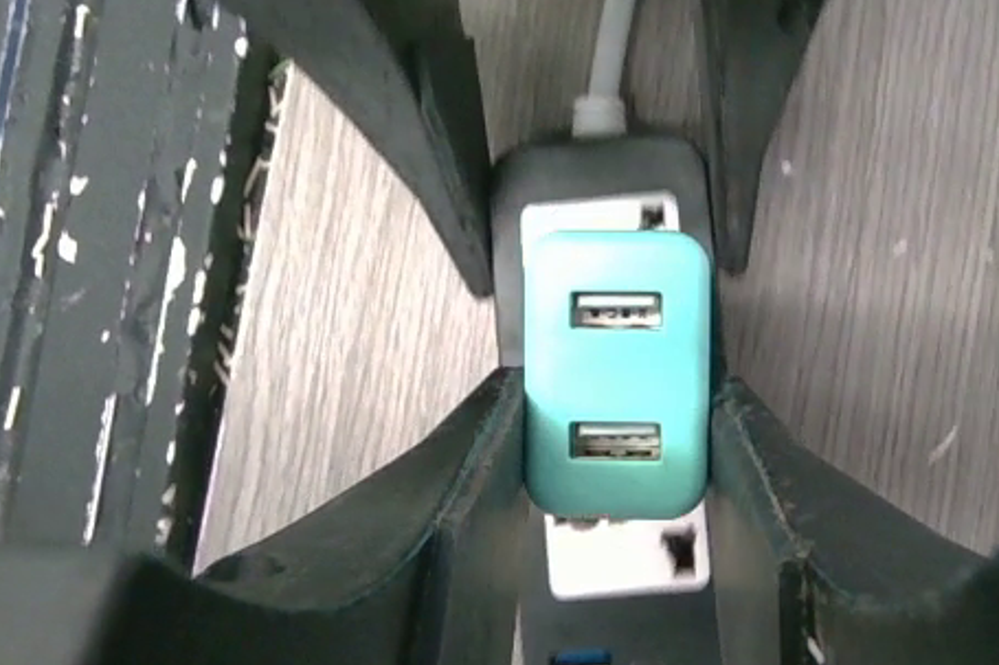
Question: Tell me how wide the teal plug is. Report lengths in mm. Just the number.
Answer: 25

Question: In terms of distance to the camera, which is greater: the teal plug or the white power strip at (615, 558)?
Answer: white power strip

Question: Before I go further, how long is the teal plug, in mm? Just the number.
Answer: 39

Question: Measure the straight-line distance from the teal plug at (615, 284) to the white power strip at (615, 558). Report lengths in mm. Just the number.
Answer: 92

